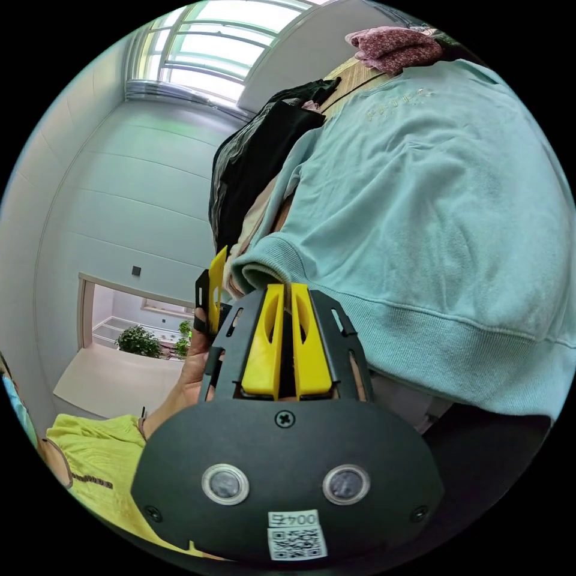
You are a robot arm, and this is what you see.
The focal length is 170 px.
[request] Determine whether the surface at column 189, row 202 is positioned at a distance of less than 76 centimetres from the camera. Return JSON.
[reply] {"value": false}
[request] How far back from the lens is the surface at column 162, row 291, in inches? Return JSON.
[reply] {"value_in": 66.8}
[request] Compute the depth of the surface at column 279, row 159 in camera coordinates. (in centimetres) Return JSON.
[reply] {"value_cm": 53.7}
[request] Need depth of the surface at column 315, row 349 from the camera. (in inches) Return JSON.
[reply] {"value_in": 2.9}
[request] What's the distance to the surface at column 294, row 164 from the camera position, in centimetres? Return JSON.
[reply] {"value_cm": 40.8}
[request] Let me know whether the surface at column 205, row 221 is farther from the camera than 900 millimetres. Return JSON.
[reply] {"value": true}
